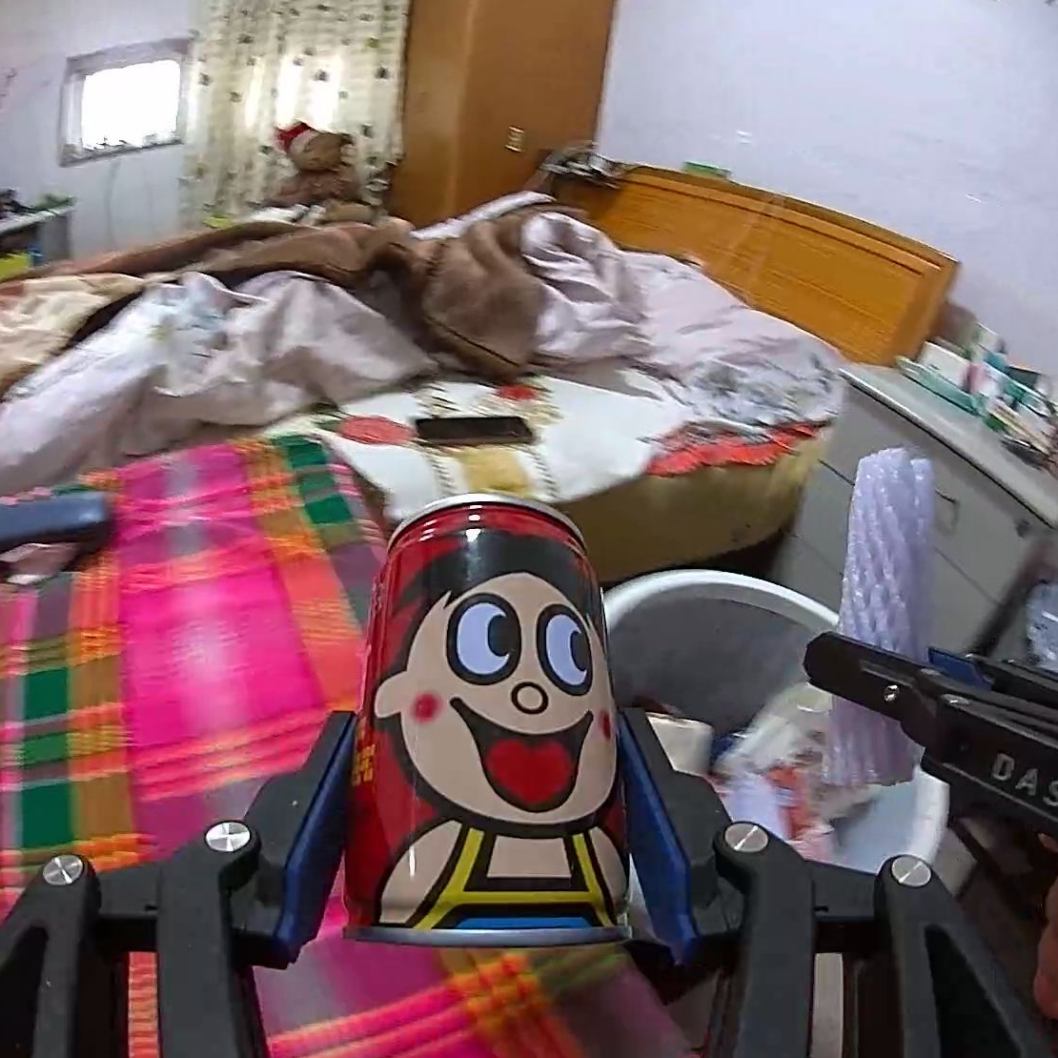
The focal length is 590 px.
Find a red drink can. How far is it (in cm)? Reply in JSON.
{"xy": [487, 727], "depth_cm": 9.3}
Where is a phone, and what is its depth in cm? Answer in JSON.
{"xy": [475, 431], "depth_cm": 75.3}
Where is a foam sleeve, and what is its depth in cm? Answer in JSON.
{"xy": [880, 583], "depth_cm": 16.4}
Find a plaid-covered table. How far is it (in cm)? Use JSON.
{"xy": [15, 679], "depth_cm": 24.2}
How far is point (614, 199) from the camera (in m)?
1.580
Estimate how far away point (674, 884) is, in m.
0.072
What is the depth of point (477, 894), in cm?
7.9
